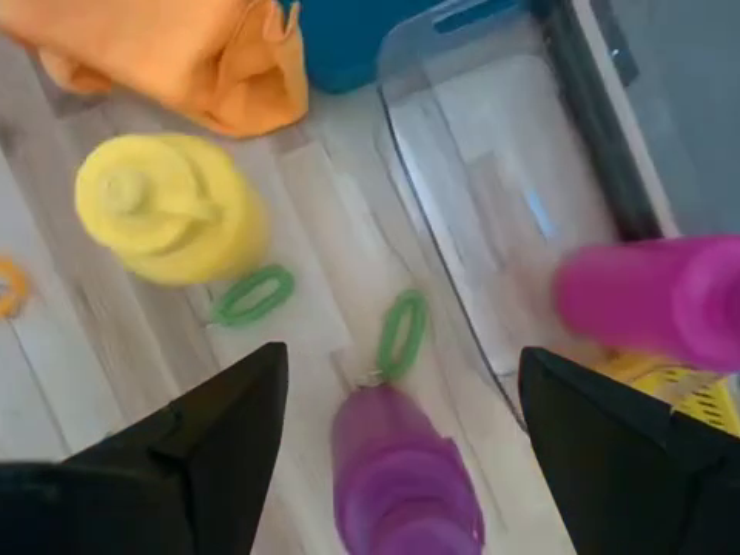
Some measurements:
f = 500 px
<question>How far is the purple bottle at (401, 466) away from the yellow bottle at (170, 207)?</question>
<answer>About 0.161m</answer>
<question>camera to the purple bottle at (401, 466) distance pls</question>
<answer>About 0.247m</answer>
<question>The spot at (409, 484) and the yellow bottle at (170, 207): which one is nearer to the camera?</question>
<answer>The yellow bottle at (170, 207)</answer>
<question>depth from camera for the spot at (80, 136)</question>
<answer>About 0.355m</answer>
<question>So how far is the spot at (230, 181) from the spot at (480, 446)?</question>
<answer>About 0.279m</answer>
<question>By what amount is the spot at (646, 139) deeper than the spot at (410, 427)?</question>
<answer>About 0.104m</answer>
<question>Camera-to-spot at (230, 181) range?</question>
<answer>About 0.234m</answer>
